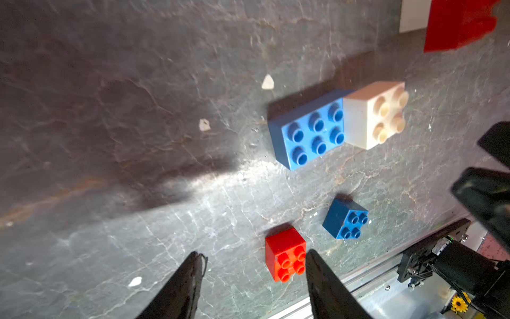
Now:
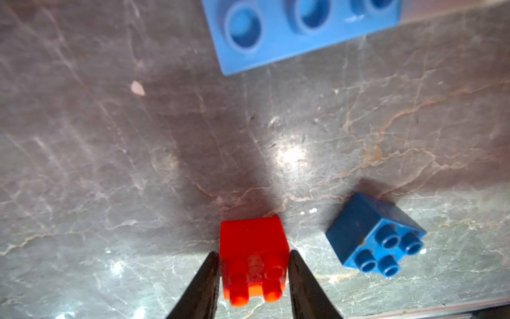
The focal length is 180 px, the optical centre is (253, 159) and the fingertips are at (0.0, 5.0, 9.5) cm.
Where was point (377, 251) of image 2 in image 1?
[349, 226]
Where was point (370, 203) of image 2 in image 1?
[342, 203]
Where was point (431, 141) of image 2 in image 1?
[362, 167]
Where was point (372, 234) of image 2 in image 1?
[346, 219]
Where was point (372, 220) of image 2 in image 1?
[344, 212]
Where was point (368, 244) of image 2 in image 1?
[345, 224]
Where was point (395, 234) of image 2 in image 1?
[356, 215]
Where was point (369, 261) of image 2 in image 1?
[347, 232]
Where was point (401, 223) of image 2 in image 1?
[357, 210]
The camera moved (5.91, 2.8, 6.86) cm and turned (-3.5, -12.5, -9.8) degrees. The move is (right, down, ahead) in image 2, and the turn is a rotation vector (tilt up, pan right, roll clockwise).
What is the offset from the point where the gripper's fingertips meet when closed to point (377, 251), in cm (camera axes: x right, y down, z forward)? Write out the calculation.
Match in image 1: (349, 226)
Lens distortion: small, but non-square pixels can throw off triangulation
Depth by eye ~ 8.9 cm
Right of the camera ~ 6.2 cm
Down from the camera ~ 4.3 cm
From the fingertips = (right, down, depth) - fingertips = (6.2, 4.3, 8.9) - (0.0, 5.0, 9.5) = (6.2, -0.7, -0.6) cm
Between the fingers? no
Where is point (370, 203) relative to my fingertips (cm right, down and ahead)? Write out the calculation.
Match in image 1: (342, 203)
Lens distortion: small
With the camera's turn undone = (342, 203) rotated by (3.5, 12.5, 9.8) degrees = (386, 217)
Shift in x = 386 - 370 = 16 px
Pixels from centre = 386 - 253 = 133 px
Depth = (focal length * move right - pixels from centre * move ahead) / shift = (180 * 5.91 - 133 * 6.86) / 16 = (1063.8 - 912.38) / 16 = 151.42 / 16 = 9.5 cm
Right of the camera ~ 6.3 cm
Down from the camera ~ 2.2 cm
From the fingertips = (right, down, depth) - fingertips = (6.3, 2.2, 9.5) - (0.0, 5.0, 9.5) = (6.3, -2.8, 0.0) cm
Between the fingers? no
